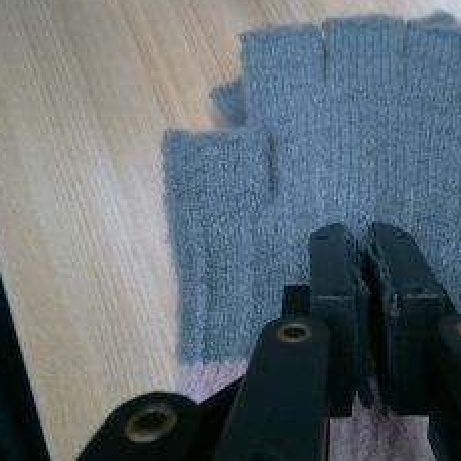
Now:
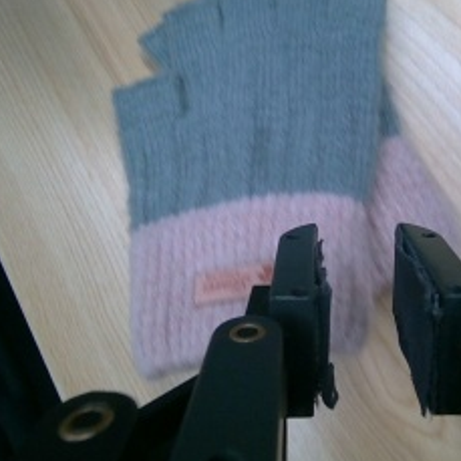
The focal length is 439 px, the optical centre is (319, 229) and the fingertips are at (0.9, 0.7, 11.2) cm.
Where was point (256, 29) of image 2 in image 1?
[376, 86]
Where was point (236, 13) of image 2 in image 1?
[348, 54]
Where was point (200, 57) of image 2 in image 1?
[291, 112]
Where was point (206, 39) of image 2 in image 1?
[301, 85]
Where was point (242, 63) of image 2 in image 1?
[353, 137]
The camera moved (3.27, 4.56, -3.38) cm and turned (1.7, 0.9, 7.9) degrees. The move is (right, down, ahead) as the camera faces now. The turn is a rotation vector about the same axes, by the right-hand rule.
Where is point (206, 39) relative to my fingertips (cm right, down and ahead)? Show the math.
In image 1: (301, 85)
Lens distortion: small
Corrected for the turn = (301, 85) rotated by (-1.7, -0.9, -7.9) degrees = (276, 103)
Parallax in x = 276 − 206 = 70 px
Pixels from centre = 276 − 319 = -43 px
Depth = (focal length × move right − pixels from centre × move ahead) ÷ parallax = (439 × 3.27 − (-43) × (-3.38)) ÷ 70 = (1435.53 − 145.34) ÷ 70 = 1290.19 ÷ 70 = 18.4 cm
Right of the camera = (x − centre x) × depth ÷ focal length = (206 − 319) × 18.4 ÷ 439 = -4.7 cm
Down from the camera = (y − centre y) × depth ÷ focal length = (39 − 229) × 18.4 ÷ 439 = -8.0 cm
Offset = (right, down, depth) − fingertips = (-4.7, -8.0, 18.4) − (0.9, 0.7, 11.2) = (-5.6, -8.7, 7.2) cm
Is that point where the fingertips would close? no
